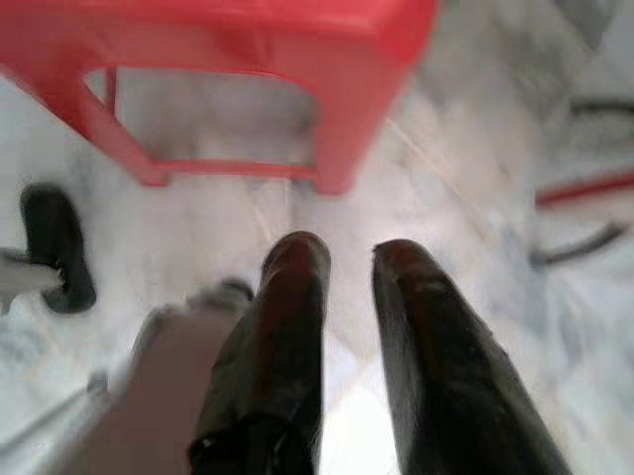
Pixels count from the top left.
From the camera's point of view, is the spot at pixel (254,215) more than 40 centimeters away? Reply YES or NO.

YES

